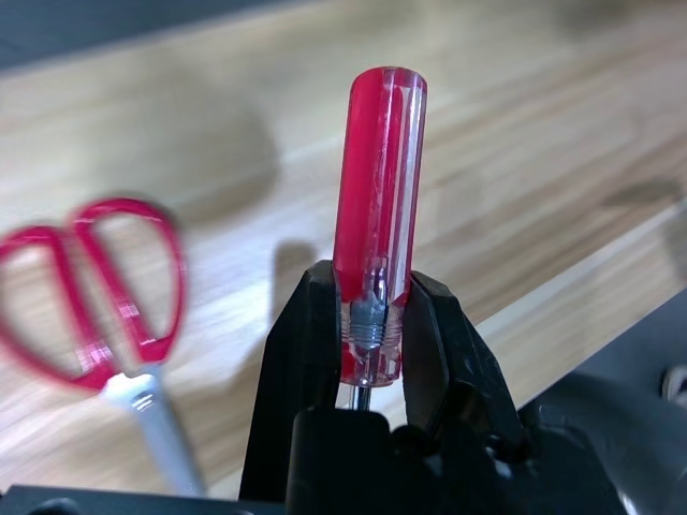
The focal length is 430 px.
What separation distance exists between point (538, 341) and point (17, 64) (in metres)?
0.32

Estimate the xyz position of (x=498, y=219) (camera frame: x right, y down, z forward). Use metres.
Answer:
(0.099, -0.027, 0.260)

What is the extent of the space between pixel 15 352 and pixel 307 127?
7.57 inches

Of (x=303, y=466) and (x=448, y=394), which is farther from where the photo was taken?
(x=448, y=394)

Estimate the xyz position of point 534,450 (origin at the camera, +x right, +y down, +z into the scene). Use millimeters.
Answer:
(31, 29, 65)

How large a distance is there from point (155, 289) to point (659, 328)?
1181 millimetres

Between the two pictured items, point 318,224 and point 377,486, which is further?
point 318,224

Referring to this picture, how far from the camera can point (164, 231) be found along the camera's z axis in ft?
0.74

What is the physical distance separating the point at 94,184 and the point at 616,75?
1.181 feet

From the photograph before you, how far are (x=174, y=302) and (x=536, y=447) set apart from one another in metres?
0.19

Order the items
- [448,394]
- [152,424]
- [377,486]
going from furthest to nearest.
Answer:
[152,424]
[448,394]
[377,486]

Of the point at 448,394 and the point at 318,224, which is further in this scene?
the point at 318,224

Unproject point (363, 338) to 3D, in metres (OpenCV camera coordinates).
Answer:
(0.007, 0.022, 0.121)

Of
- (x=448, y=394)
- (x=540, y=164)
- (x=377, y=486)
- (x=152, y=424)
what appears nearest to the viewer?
(x=377, y=486)

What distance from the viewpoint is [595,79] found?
0.986 feet

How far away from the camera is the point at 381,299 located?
0.12 meters

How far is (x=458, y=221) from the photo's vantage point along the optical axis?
25.5 cm

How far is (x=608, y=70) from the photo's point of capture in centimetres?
30.4

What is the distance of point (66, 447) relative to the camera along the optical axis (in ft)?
0.62

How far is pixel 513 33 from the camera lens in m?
0.30

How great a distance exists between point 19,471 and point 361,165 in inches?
7.89

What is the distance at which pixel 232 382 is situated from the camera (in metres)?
0.21

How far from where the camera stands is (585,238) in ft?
0.88
